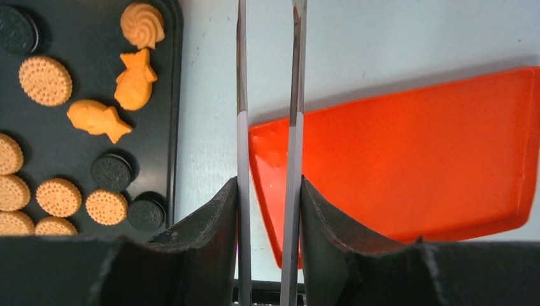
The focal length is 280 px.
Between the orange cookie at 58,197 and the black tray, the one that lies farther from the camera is the orange cookie.
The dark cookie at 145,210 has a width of 0.044 m.
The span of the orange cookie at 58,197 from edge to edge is 0.048 m.
